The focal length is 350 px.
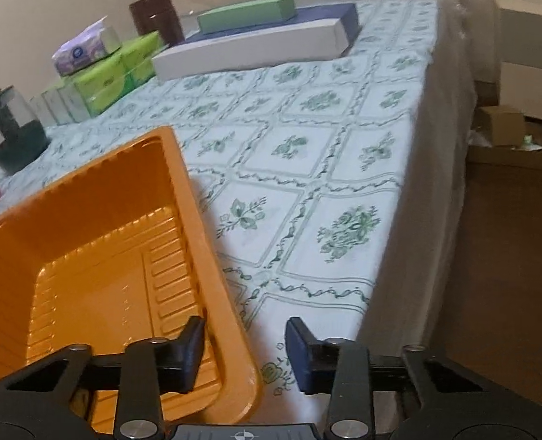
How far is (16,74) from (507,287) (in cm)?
183.4

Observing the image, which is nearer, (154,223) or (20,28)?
(154,223)

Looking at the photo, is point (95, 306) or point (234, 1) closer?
point (95, 306)

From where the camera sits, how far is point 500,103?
101.9 centimetres

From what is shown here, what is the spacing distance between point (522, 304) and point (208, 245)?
0.79 metres

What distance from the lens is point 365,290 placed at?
20.1 cm

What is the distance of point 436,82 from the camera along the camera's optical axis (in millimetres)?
432

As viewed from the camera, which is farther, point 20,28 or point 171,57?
point 20,28

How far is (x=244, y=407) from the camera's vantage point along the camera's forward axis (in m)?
0.10

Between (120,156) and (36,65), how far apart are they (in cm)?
142.3

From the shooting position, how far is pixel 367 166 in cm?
28.7

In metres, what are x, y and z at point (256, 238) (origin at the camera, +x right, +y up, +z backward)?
(-0.011, -0.013, -0.264)

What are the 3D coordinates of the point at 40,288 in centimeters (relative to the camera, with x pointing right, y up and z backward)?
(-20.9, -6.1, -27.7)

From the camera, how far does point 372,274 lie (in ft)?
0.68

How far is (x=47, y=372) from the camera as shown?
0.226 feet

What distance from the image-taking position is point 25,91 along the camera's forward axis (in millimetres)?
1203

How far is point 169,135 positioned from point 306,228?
0.438ft

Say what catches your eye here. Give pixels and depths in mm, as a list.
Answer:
- wooden floor [534,291]: 663 mm
